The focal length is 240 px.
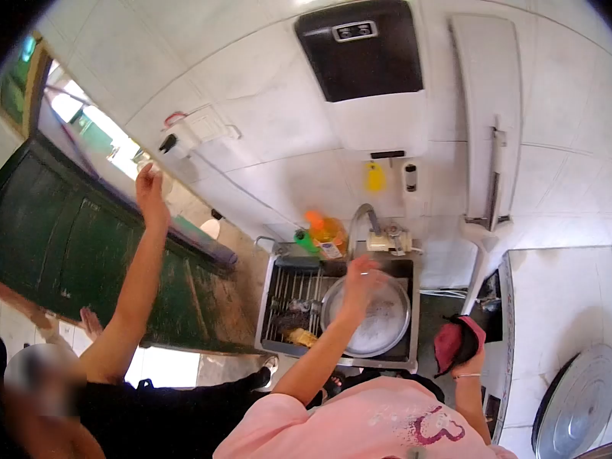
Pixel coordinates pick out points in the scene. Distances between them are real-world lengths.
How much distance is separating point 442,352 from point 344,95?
0.57 m

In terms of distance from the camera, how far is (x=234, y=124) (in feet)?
1.50

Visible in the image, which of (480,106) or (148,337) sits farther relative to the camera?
(148,337)

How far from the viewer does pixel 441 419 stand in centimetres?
20.1

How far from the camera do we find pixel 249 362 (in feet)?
4.93

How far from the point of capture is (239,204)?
0.79 metres

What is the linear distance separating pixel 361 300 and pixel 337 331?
0.09m

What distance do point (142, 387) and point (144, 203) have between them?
92.8 centimetres

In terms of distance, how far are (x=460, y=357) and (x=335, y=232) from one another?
0.51m

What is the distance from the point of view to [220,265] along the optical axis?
196.3 centimetres

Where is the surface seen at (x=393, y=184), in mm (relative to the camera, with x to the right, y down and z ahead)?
(200, -107, 514)

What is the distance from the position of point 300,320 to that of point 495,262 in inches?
35.93

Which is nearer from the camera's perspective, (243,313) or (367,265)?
(367,265)

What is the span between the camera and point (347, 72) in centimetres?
26.8

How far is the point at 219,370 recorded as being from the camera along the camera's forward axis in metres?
1.62

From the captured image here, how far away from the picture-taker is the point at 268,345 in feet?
2.73

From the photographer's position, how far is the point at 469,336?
39.1 cm

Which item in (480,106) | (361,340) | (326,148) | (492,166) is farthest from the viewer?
(361,340)

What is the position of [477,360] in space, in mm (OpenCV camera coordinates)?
(373, 285, 355)

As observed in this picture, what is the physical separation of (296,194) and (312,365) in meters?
0.47

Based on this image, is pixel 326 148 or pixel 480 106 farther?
pixel 326 148

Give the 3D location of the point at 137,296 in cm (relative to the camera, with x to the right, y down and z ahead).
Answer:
(-39.3, 14.4, 42.5)

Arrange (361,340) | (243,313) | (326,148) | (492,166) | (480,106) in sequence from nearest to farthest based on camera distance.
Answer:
1. (480,106)
2. (492,166)
3. (326,148)
4. (361,340)
5. (243,313)
